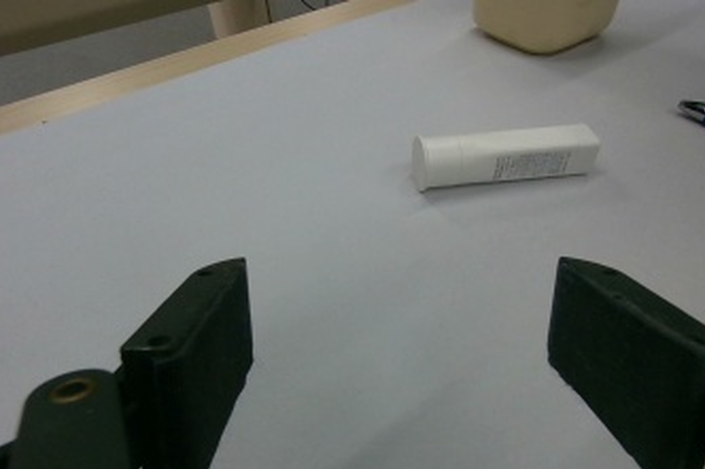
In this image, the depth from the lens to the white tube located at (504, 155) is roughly 8.7 in.
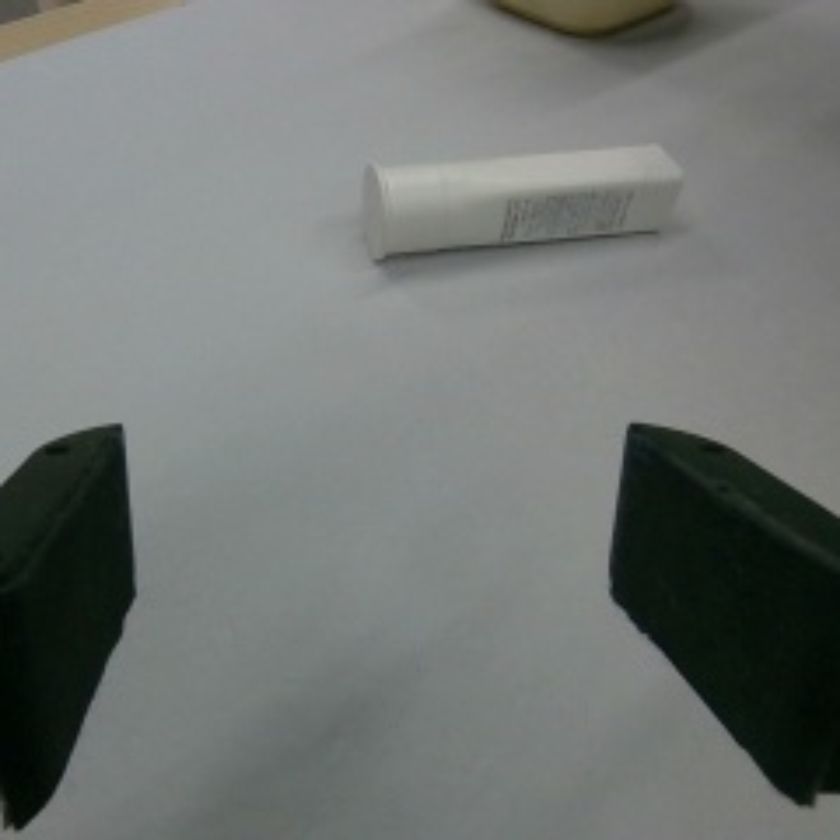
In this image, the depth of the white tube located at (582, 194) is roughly 8.4 in.
